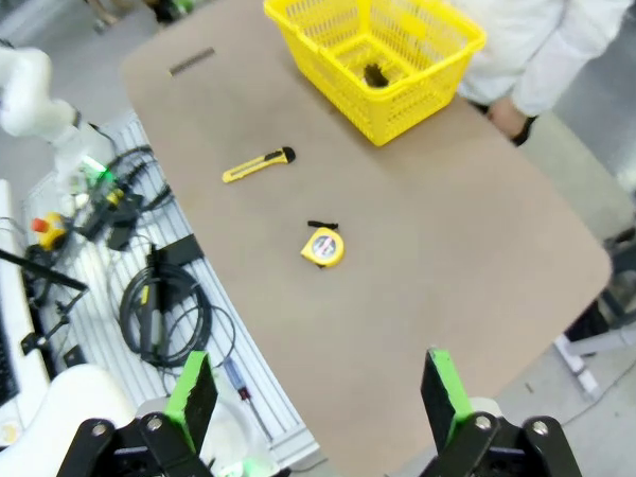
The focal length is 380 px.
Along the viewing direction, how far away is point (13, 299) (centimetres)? Approx. 78.3 centimetres.
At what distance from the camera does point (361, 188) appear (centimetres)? Approx. 67.2 centimetres.
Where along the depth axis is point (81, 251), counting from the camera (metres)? Approx. 0.880 metres.
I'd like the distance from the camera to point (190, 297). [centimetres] Approx. 79.0 centimetres.
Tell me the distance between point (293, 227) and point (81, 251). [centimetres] Approx. 62.1 centimetres.
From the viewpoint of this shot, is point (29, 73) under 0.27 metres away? No.
